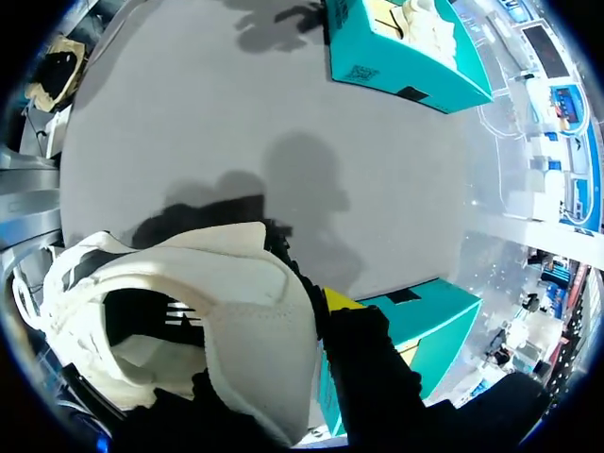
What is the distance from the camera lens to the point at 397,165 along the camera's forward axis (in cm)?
32.4

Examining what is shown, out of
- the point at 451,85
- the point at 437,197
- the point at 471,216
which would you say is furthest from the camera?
the point at 471,216

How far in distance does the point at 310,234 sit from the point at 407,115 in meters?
0.291

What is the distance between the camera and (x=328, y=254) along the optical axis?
0.320m

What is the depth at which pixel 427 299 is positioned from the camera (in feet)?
1.013

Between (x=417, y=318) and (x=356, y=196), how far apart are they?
0.230m

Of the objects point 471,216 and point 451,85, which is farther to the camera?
point 471,216

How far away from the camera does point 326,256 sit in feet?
1.047

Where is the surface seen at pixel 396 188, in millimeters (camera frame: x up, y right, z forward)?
(52, 161, 329)

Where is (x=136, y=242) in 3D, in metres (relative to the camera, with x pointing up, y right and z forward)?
(-0.041, -0.287, 0.246)

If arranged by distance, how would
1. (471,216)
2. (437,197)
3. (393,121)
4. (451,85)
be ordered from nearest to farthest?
(451,85), (393,121), (437,197), (471,216)

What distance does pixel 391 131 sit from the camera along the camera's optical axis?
31.3cm

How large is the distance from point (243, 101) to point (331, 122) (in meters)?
0.141

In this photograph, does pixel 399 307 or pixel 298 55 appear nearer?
pixel 298 55

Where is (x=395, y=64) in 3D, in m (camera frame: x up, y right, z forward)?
(0.219, 0.128, 0.203)

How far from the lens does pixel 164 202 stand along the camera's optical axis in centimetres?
25.2

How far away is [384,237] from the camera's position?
1.108 feet

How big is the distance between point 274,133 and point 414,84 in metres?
0.254

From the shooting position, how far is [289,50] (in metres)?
0.255

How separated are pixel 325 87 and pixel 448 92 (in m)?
0.230

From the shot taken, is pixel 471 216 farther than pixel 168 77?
Yes

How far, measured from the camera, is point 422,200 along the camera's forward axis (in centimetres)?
34.6

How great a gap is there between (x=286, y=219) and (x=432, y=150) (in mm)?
325
